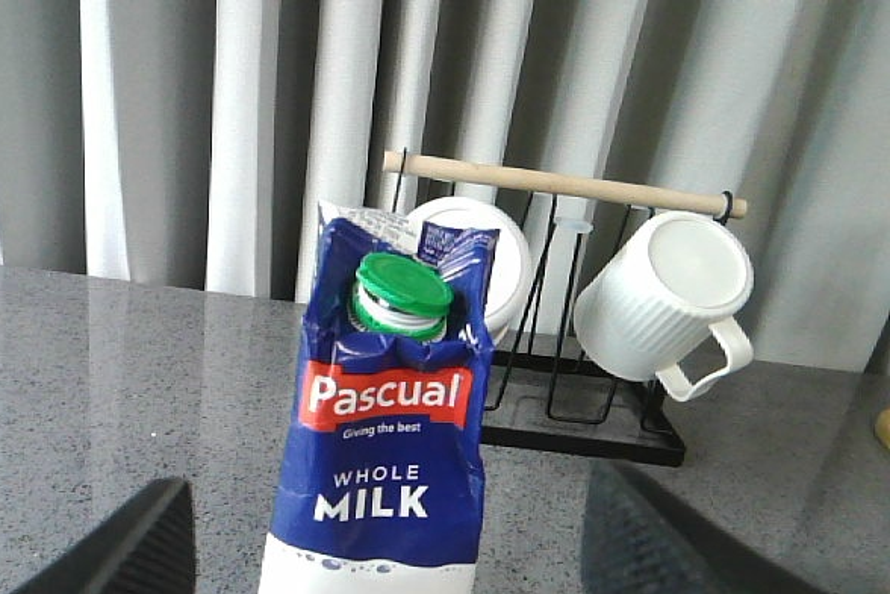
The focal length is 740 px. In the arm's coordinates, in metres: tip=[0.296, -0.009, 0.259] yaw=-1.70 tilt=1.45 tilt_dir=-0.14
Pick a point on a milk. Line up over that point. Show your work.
Milk: at (383, 499)
Where the gripper would land: below the picture
Gap right in the picture ≈ 0.005 m
Gap up in the picture ≈ 0.091 m
Picture right, in the arm's axes = (cos(yaw), sin(yaw)) = (cos(-1.70), sin(-1.70)) = (-0.129, -0.992)
Picture up, in the arm's axes = (-sin(yaw), cos(yaw)) = (0.992, -0.129)
Move = gap right × picture right + gap up × picture up = 0.005 × (-0.129, -0.992) + 0.091 × (0.992, -0.129) = (0.090, -0.017) m
Target = tip + move = (0.296, -0.009) + (0.090, -0.017) = (0.386, -0.026) m
Length of the move = √(0.090² + (-0.017)²) = 0.092 m
Lined up already (within 0.02 m)? 0.092 ≥ 0.02, so no
